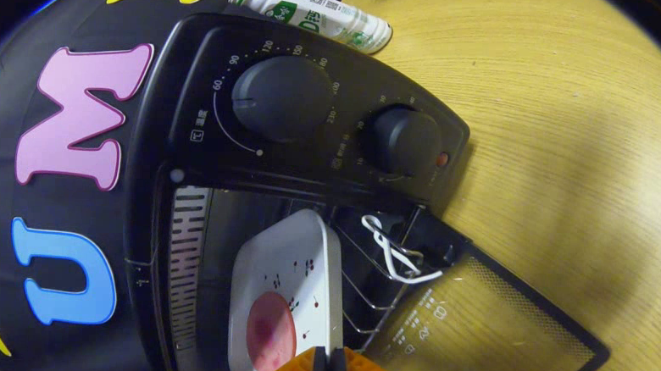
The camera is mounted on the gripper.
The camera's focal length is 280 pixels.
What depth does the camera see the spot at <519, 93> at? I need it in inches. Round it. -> Close to 6 in.
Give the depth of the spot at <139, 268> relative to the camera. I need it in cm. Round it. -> It's roughly 9 cm from the lens.
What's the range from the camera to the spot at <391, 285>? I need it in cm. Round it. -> It's about 17 cm away.
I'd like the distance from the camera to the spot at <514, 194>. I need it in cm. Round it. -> Roughly 16 cm.
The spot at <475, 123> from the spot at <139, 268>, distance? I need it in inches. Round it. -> That's roughly 9 in.
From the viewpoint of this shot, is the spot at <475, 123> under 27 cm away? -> yes
